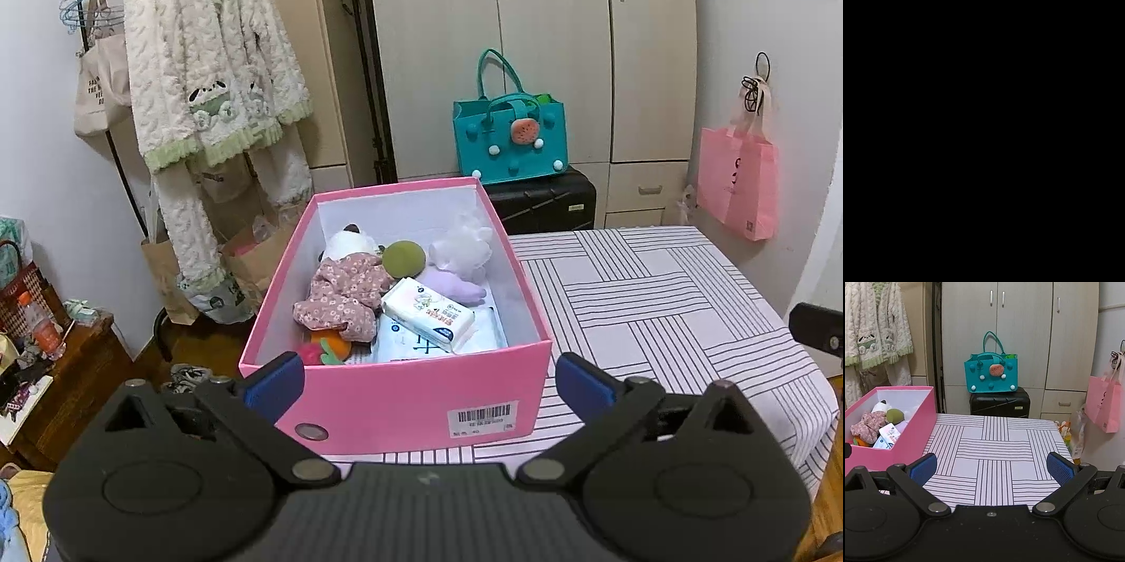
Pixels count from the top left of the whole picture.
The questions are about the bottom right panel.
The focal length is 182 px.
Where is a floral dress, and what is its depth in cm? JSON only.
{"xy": [869, 424], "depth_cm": 39.0}
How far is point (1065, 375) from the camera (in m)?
1.190
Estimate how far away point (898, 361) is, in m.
1.165
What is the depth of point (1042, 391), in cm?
125.3
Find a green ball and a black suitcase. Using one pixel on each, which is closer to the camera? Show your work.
Green ball: pixel (894, 415), depth ≈ 43.6 cm
Black suitcase: pixel (1000, 403), depth ≈ 104.8 cm
Compare the depths: 43.6 < 104.8
Closer to the camera: green ball
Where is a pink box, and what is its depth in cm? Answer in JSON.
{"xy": [906, 440], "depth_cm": 31.7}
